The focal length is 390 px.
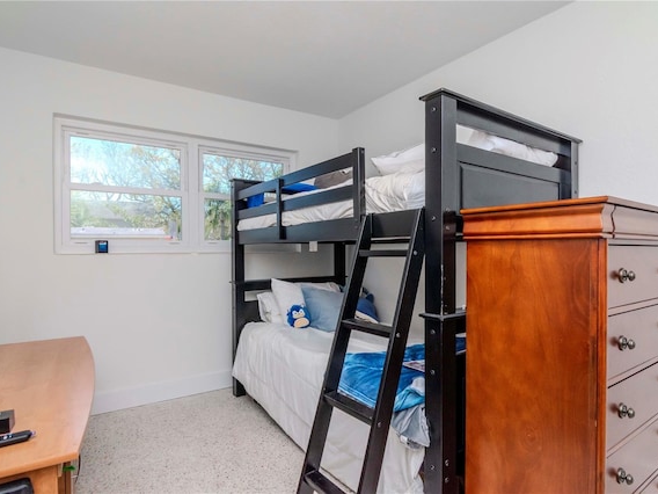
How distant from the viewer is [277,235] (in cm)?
248

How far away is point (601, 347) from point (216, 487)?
178cm

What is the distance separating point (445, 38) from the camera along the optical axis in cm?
236

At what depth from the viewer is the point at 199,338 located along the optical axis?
3136 millimetres

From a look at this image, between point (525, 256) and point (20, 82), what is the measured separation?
3083 millimetres

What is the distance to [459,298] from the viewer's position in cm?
245

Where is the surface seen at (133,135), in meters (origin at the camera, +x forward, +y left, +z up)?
(2.92, 1.47, 0.84)

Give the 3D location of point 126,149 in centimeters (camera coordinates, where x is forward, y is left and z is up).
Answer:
(294, 153, 74)

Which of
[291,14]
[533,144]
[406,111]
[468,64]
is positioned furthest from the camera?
[406,111]

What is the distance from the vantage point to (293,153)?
3.62 metres

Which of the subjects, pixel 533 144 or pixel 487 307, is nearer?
pixel 487 307

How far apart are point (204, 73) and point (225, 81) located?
18 cm

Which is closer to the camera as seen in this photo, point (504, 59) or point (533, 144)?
point (533, 144)

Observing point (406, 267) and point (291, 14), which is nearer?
point (406, 267)

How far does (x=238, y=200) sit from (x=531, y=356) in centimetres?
245

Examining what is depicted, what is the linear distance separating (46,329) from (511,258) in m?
2.85

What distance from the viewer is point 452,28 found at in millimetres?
2244

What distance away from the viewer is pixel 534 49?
2182 mm

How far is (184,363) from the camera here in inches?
121

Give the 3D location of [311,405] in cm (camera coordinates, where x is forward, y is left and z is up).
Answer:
(201, 9, -82)

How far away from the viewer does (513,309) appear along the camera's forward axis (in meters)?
1.20

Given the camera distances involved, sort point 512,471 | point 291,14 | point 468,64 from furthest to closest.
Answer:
point 468,64 > point 291,14 > point 512,471

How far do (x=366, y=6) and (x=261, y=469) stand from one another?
2.49 m
